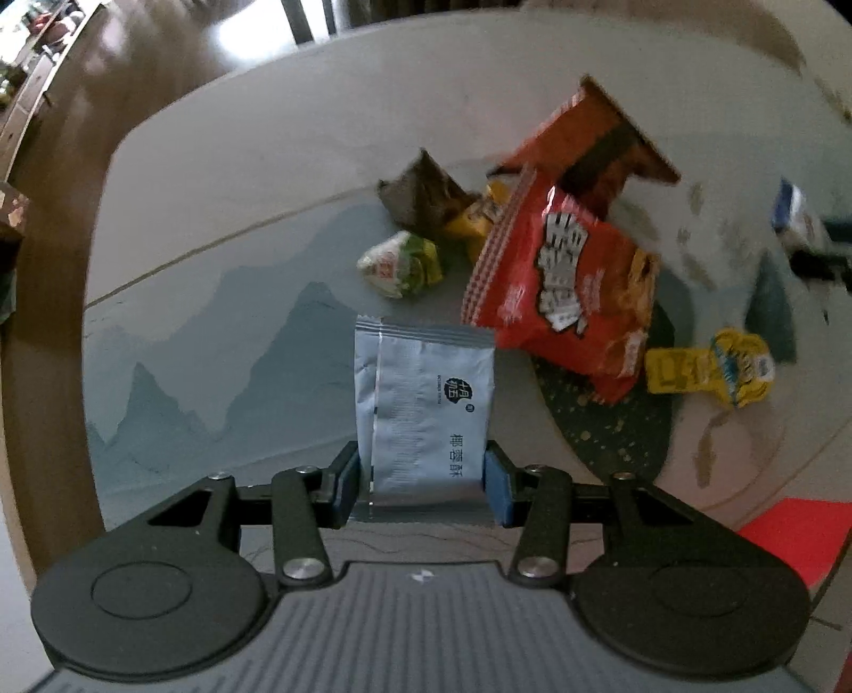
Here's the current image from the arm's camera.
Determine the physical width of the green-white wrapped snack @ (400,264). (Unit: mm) About 41 mm
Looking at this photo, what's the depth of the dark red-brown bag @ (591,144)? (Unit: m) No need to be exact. About 0.19 m
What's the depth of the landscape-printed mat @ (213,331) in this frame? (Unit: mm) About 215 mm
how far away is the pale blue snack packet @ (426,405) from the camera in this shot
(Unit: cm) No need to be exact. About 14 cm
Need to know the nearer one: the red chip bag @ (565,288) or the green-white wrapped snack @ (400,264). The red chip bag
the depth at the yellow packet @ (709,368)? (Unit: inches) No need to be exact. About 8 in
